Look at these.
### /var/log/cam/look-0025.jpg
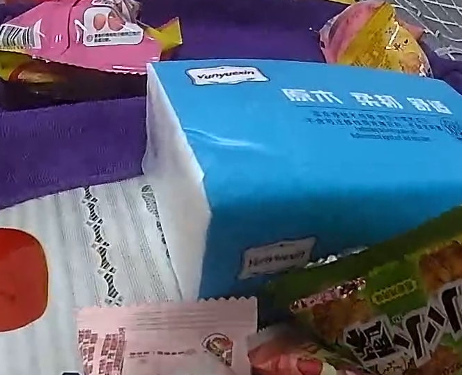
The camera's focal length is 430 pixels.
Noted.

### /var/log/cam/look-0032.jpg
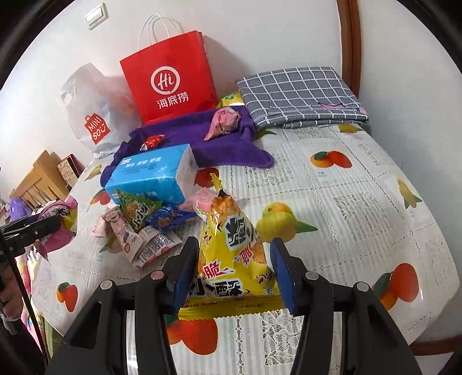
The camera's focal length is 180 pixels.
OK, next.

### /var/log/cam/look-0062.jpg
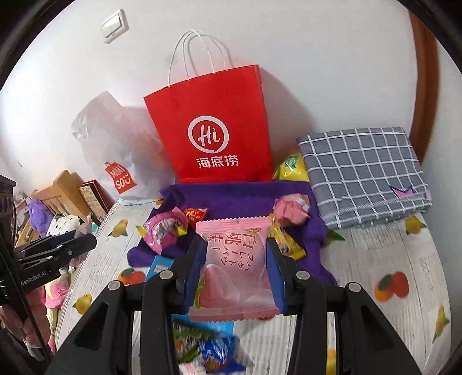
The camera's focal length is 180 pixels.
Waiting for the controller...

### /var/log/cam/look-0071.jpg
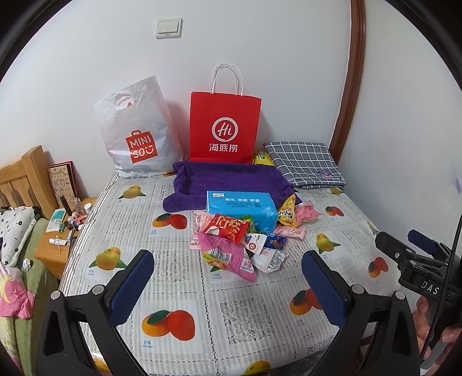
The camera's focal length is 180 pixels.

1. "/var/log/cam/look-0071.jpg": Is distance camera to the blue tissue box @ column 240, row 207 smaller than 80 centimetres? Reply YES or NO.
YES.
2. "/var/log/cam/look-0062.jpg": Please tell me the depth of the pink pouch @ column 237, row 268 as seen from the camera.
It's 10.5 centimetres away.
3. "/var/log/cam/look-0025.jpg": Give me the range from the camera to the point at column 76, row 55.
It's about 16.9 centimetres away.
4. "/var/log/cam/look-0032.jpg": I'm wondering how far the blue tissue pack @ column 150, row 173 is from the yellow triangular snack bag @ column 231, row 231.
Roughly 20.1 centimetres in a straight line.
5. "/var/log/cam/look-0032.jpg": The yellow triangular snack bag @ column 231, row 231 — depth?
Close to 9.2 centimetres.
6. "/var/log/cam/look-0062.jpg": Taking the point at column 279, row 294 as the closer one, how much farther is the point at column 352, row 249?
17.8 centimetres behind.
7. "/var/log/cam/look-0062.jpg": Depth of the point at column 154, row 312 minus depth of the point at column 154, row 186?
I'd say -37.1 centimetres.
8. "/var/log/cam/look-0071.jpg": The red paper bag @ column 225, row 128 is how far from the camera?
Roughly 53.7 centimetres.
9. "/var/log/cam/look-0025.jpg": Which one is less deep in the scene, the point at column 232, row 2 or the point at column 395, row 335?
Pretty sure it's the point at column 395, row 335.
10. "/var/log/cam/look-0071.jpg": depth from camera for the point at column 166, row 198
It's about 42.0 centimetres away.
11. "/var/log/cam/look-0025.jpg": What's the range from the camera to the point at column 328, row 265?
Close to 11.2 centimetres.
